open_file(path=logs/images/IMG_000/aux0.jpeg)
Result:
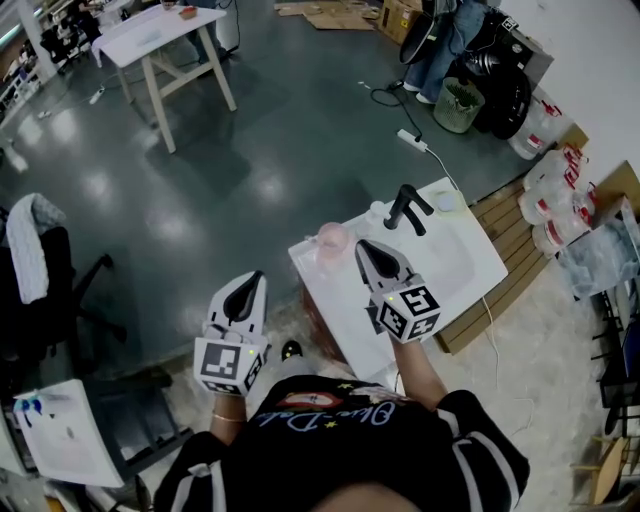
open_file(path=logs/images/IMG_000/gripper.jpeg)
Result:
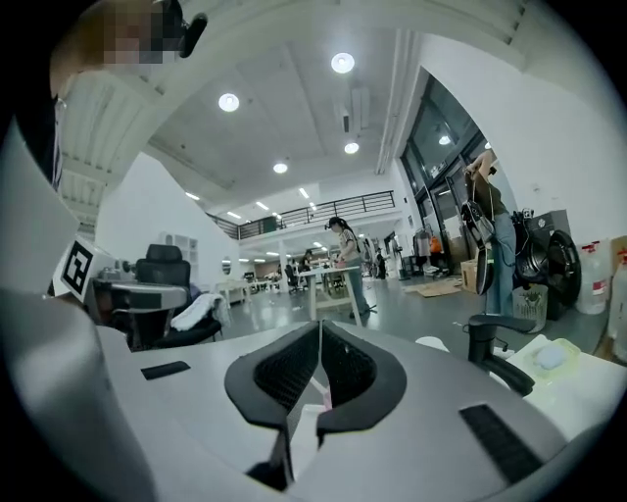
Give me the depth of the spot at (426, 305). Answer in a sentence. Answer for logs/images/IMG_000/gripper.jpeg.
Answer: The photo places the spot at (426, 305) at a depth of 6.0ft.
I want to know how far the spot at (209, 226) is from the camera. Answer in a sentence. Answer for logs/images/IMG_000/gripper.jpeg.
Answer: The spot at (209, 226) is at a depth of 12.2ft.
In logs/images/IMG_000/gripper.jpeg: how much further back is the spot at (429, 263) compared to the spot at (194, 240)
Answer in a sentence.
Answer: From the camera, the spot at (429, 263) is more distant than the spot at (194, 240) by 3.5ft.
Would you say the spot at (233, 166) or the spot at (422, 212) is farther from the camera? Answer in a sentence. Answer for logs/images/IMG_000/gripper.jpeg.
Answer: For the spot at (233, 166) versus the spot at (422, 212), the deeper object is the spot at (233, 166).
